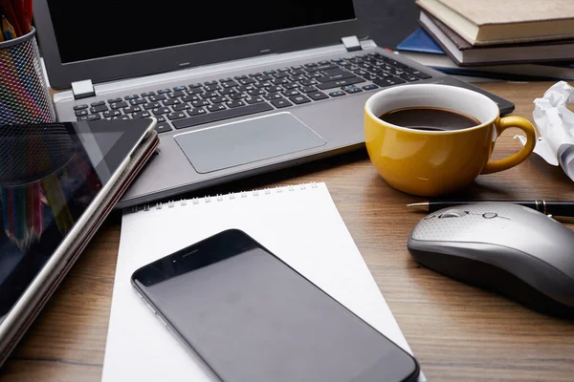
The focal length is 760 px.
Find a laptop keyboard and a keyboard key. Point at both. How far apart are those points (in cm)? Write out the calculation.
Laptop keyboard: pixel (254, 93), depth ≈ 70.3 cm
Keyboard key: pixel (222, 115), depth ≈ 65.9 cm
Offset across the image ≈ 3.6 cm
Depth offset = 70.3 - 65.9 = 4.4 cm
Distance = √(offset across the image² + depth offset²) = √(3.6² + 4.4²) = 5.7 cm
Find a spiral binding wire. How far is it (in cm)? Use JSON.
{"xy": [220, 198], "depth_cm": 56.7}
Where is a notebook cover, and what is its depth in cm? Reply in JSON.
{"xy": [420, 43], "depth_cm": 82.7}
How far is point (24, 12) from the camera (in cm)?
60.6
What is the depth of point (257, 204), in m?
0.560
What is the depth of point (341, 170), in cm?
60.8
